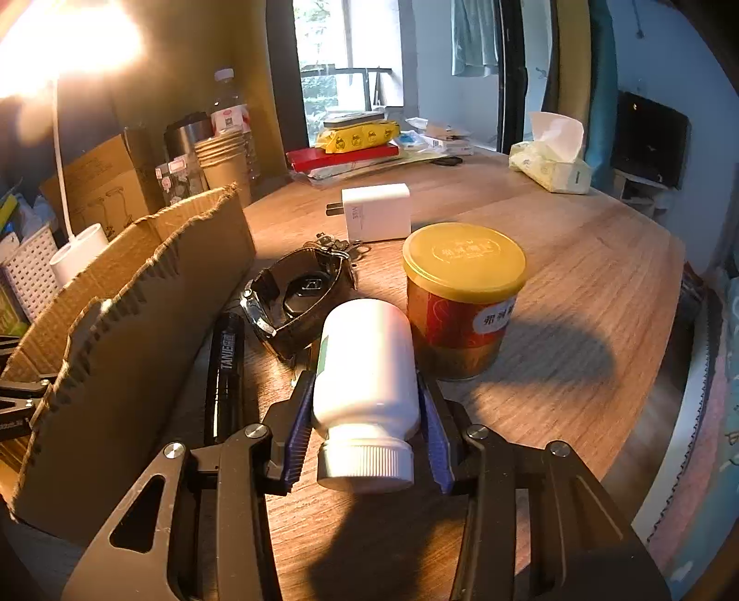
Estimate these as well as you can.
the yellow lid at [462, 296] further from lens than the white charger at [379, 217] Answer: no
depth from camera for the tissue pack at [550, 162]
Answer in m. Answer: Around 0.305 m.
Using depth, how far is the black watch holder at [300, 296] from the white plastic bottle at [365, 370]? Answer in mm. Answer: About 90 mm, straight-line.
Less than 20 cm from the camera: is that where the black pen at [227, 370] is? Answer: yes
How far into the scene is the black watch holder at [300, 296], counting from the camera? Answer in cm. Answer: It's 17.1 cm away.
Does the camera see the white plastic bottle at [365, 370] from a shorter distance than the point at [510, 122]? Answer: yes
